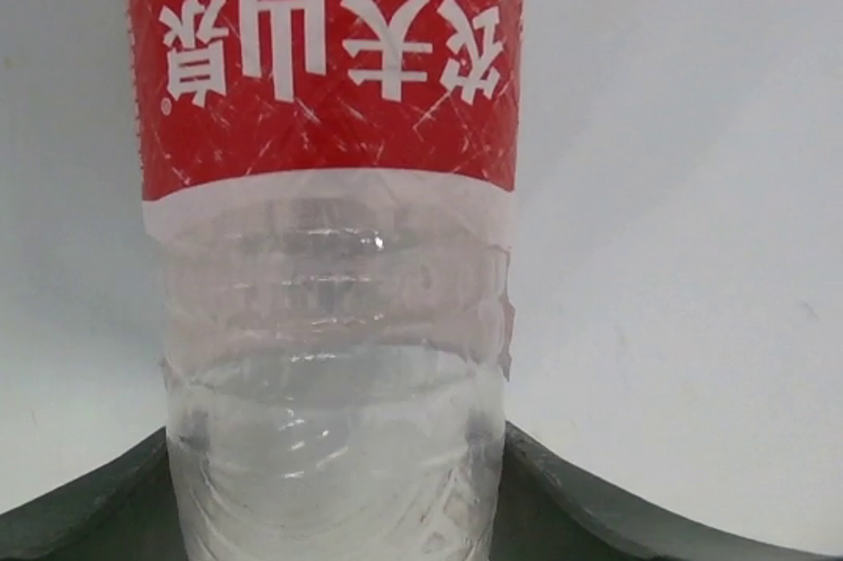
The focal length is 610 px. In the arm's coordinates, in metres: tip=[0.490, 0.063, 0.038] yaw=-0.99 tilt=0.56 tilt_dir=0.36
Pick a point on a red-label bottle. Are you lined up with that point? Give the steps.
Red-label bottle: at (334, 362)
Spot straight below the gripper: (339, 422)
Gap right in the picture: about -0.005 m
Gap up in the picture: about 0.030 m
Picture right, in the arm's axes = (cos(yaw), sin(yaw)) = (cos(-0.99), sin(-0.99)) = (0.549, -0.836)
Picture up, in the arm's axes = (-sin(yaw), cos(yaw)) = (0.836, 0.549)
Move = gap right * picture right + gap up * picture up = -0.005 * (0.549, -0.836) + 0.030 * (0.836, 0.549) = (0.022, 0.021) m
Goal = tip + move = (0.490, 0.063) + (0.022, 0.021) = (0.512, 0.084) m
Distance to move = sqrt(0.022^2 + 0.021^2) = 0.030 m
Lined up (within 0.02 m)? 0.030 >= 0.02, so no
